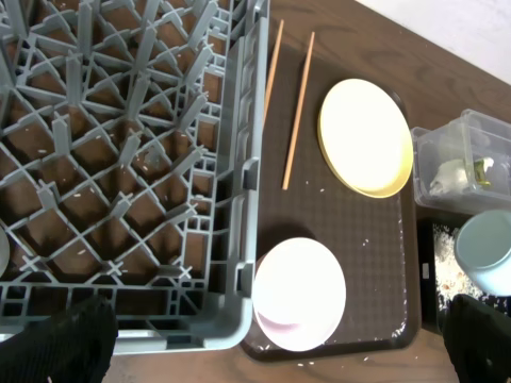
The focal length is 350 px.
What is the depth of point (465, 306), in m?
0.09
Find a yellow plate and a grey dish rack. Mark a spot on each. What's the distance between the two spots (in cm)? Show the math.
Yellow plate: pixel (363, 131), depth ≈ 53.3 cm
Grey dish rack: pixel (98, 94), depth ≈ 34.7 cm
Gap in the image plane ≈ 31.5 cm
Depth gap = 53.3 − 34.7 = 18.6 cm
Straight-line distance = √(gap in the image plane² + depth gap²) = √(31.5² + 18.6²) = 36.6 cm
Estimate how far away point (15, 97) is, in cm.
31.2
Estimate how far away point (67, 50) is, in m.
0.34
